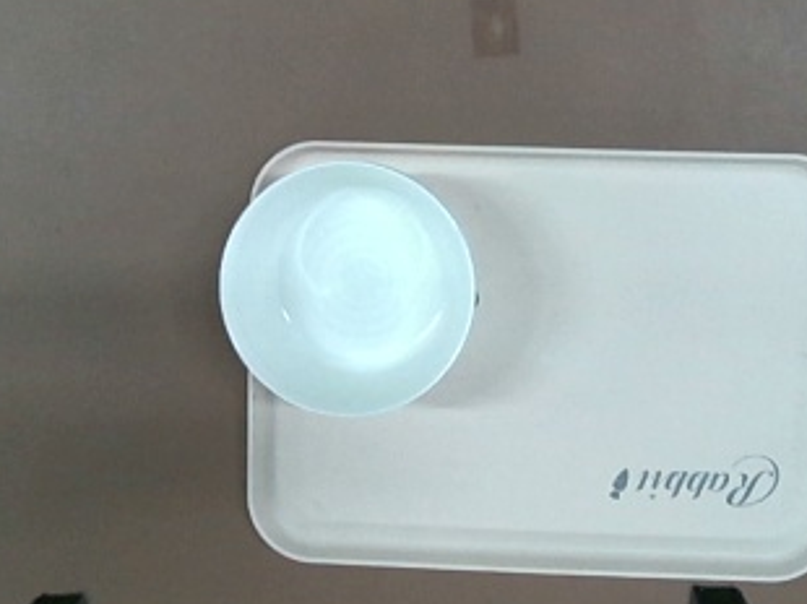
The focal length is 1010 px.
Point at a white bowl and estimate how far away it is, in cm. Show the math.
Pixel: (347, 287)
Endpoints: (219, 288), (475, 288)
Span in the image = 475 − 219 = 256 px
Physical span ≈ 12.2 cm
Depth = focal length × physical span / span in the image = 1010 × 12.2 / 256 = 48.1 cm
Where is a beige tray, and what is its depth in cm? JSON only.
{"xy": [659, 373], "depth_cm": 51.9}
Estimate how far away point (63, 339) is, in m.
0.53
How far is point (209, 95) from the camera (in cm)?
51.9
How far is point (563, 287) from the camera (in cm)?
51.8
